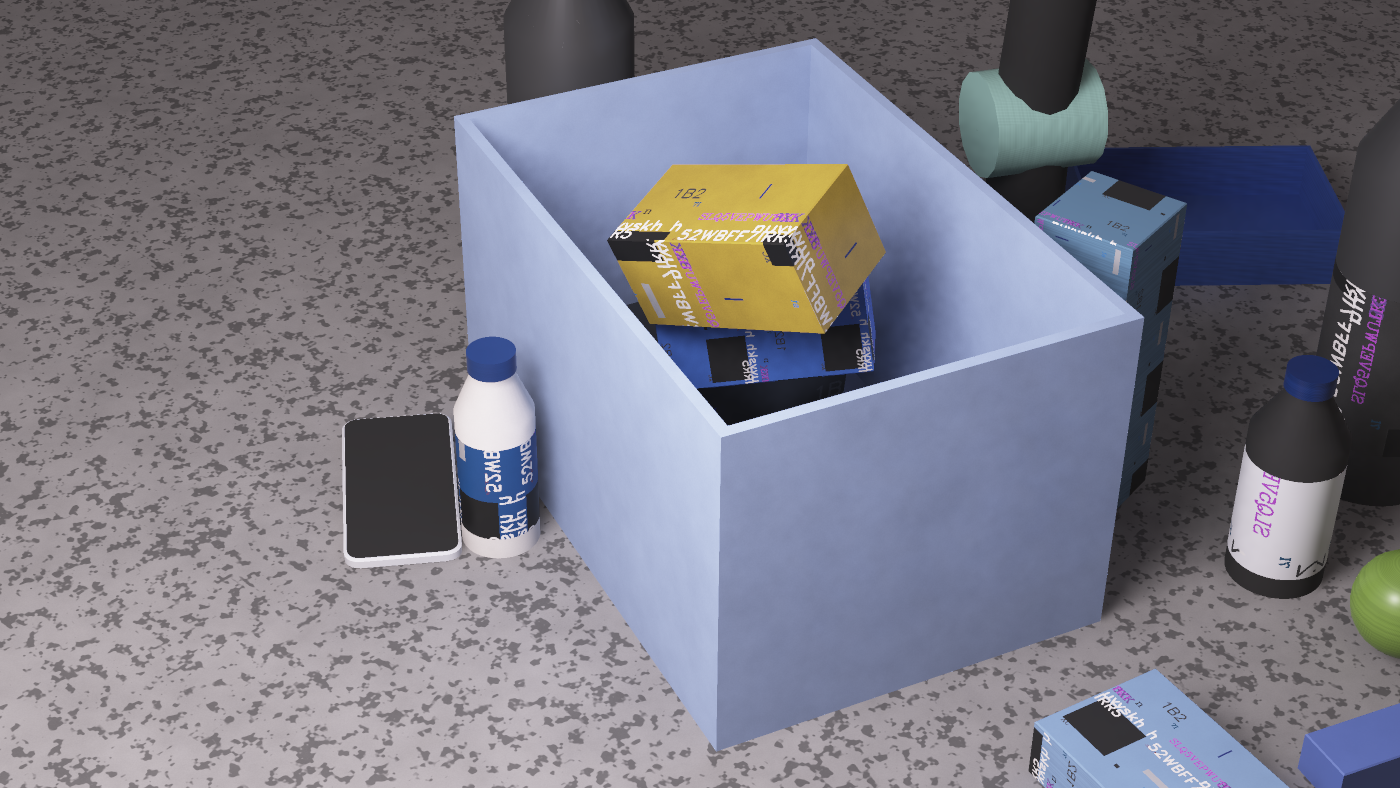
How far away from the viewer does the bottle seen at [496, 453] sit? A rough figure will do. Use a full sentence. In this image, the depth of the bottle seen at [496, 453] is roughly 1.4 meters.
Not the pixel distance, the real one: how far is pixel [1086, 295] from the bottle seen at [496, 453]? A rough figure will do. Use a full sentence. Measured in 3D, the distance from pixel [1086, 295] to the bottle seen at [496, 453] is 0.4 meters.
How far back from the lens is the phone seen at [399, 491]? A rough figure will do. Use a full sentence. The camera sees the phone seen at [399, 491] at a depth of 1.4 meters.
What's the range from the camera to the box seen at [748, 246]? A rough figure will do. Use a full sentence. From the lens, the box seen at [748, 246] is about 1.3 meters away.
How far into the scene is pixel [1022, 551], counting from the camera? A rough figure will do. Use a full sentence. From the lens, pixel [1022, 551] is about 1.3 meters away.
